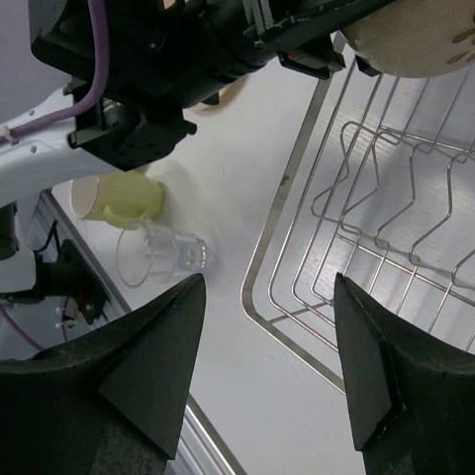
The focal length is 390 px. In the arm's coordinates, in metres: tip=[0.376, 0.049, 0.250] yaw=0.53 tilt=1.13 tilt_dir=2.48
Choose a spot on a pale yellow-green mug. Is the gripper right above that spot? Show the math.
Pale yellow-green mug: pixel (121, 198)
Where the gripper would land: (445, 284)
Gap right in the picture ≈ -0.401 m
Gap up in the picture ≈ 0.115 m
Picture right, in the arm's axes = (cos(yaw), sin(yaw)) = (cos(0.53), sin(0.53)) = (0.863, 0.506)
Picture up, in the arm's axes = (-sin(yaw), cos(yaw)) = (-0.506, 0.863)
Move = gap right * picture right + gap up * picture up = -0.401 * (0.863, 0.506) + 0.115 * (-0.506, 0.863) = (-0.404, -0.104) m
Goal = tip + move = (0.376, 0.049) + (-0.404, -0.104) = (-0.028, -0.055) m
Distance to move = sqrt((-0.404)^2 + (-0.104)^2) = 0.417 m
Lined up (within 0.02 m)? 0.417 >= 0.02, so no
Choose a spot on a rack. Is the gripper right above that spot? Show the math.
Rack: pixel (439, 190)
Where the gripper would land: (445, 284)
Gap right in the picture ≈ 0.000 m
Gap up in the picture ≈ 0.082 m
Picture right, in the arm's axes = (cos(yaw), sin(yaw)) = (cos(0.53), sin(0.53)) = (0.863, 0.506)
Picture up, in the arm's axes = (-sin(yaw), cos(yaw)) = (-0.506, 0.863)
Move = gap right * picture right + gap up * picture up = 0.000 * (0.863, 0.506) + 0.082 * (-0.506, 0.863) = (-0.041, 0.071) m
Goal = tip + move = (0.376, 0.049) + (-0.041, 0.071) = (0.335, 0.120) m
Distance to move = sqrt((-0.041)^2 + 0.071^2) = 0.082 m
Lined up (within 0.02 m)? 0.082 >= 0.02, so no
